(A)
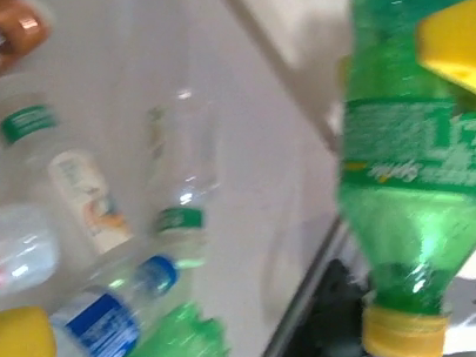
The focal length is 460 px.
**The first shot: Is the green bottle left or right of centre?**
right

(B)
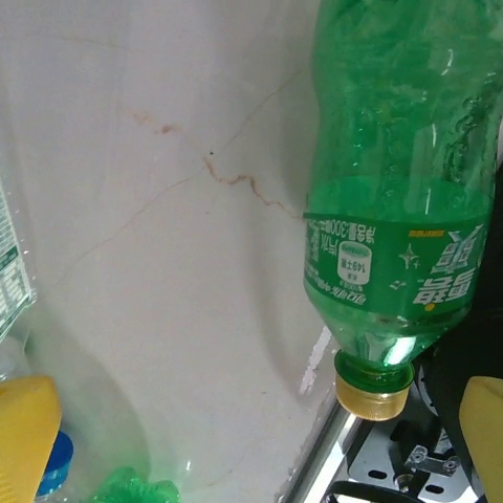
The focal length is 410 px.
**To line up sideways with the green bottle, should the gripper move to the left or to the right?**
right

